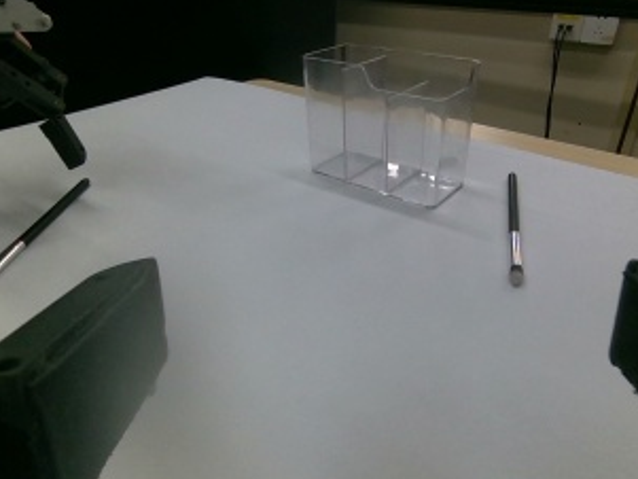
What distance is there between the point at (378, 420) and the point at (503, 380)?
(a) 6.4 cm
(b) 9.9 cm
a
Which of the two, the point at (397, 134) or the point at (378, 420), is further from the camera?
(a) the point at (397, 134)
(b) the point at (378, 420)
a
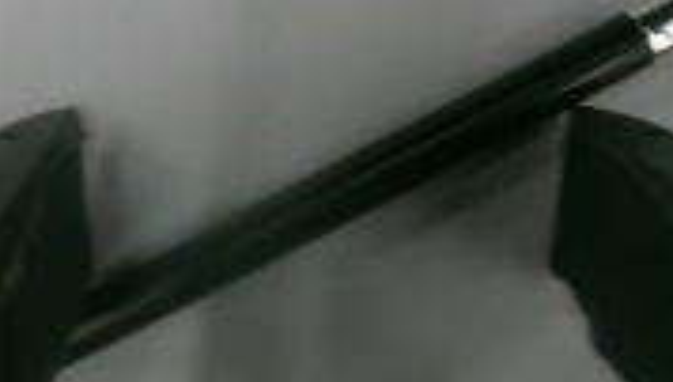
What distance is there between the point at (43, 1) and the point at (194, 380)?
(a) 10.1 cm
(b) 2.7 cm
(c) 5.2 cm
c
